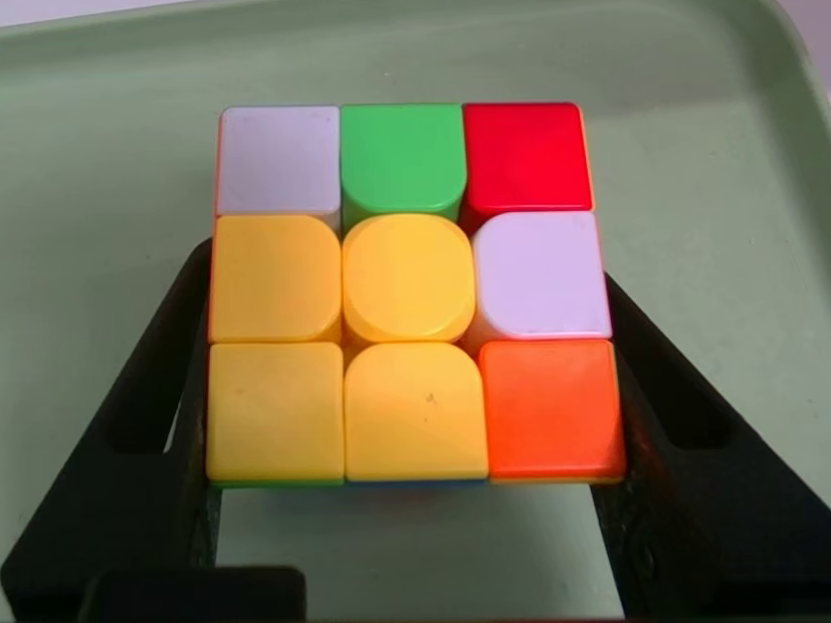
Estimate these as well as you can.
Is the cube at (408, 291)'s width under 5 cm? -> Yes.
